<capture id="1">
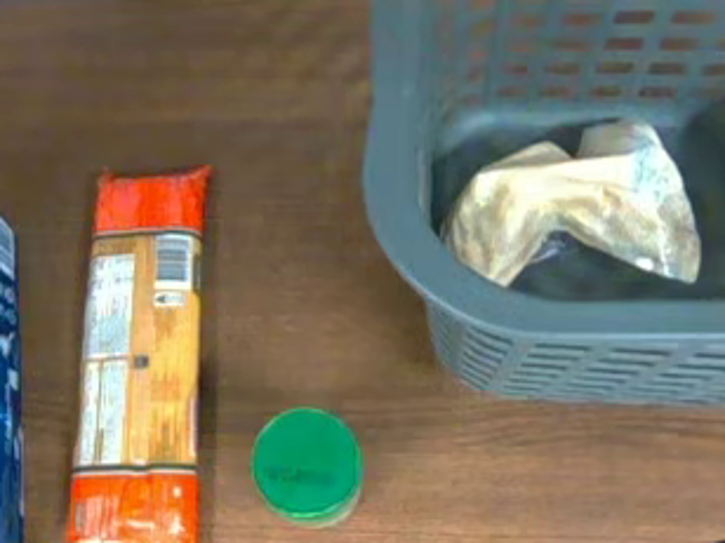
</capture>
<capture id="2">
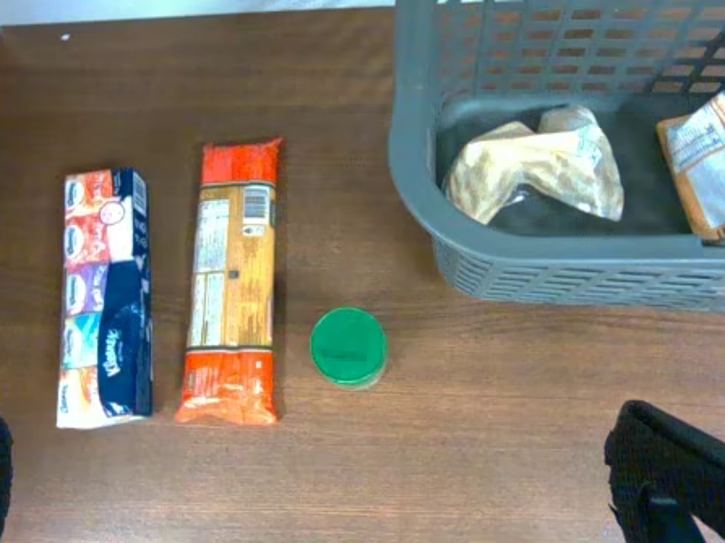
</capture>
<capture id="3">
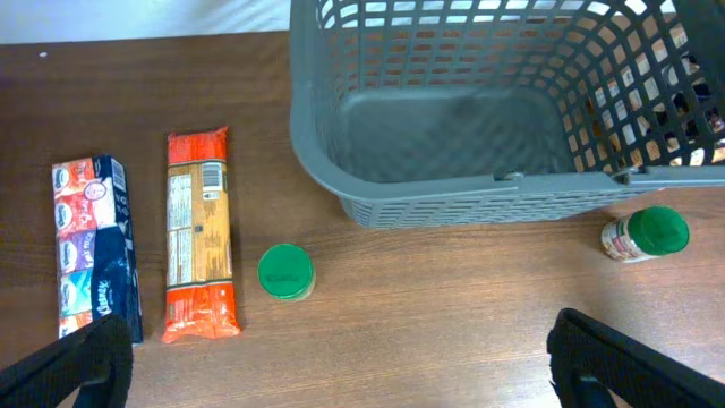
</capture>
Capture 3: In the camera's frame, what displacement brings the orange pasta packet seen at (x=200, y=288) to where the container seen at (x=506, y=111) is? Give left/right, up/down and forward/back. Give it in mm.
Right 451 mm, then up 263 mm, then forward 111 mm.
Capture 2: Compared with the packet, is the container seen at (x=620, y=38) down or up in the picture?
Up.
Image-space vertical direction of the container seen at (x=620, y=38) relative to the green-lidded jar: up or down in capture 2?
Up.
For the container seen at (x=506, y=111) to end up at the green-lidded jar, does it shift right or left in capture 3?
Left.
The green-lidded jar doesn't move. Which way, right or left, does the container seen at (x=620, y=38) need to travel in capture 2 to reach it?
Left.
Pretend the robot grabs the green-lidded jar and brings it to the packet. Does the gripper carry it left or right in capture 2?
Left.
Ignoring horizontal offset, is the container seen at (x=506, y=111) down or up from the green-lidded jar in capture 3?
Up.
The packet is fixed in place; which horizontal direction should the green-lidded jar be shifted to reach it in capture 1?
Left.
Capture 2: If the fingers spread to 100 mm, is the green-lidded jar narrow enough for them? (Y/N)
Y.
